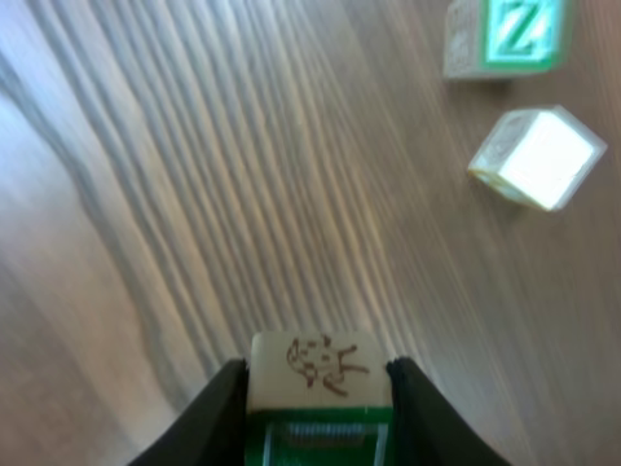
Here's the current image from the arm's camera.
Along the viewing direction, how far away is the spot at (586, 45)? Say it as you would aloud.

eighteen centimetres

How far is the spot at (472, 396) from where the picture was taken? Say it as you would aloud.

twenty-two centimetres

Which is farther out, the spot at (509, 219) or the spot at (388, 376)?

the spot at (509, 219)

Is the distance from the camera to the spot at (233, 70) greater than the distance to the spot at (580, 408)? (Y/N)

N

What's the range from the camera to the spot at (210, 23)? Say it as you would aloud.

sixteen centimetres

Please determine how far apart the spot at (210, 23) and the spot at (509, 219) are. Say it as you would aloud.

sixteen centimetres

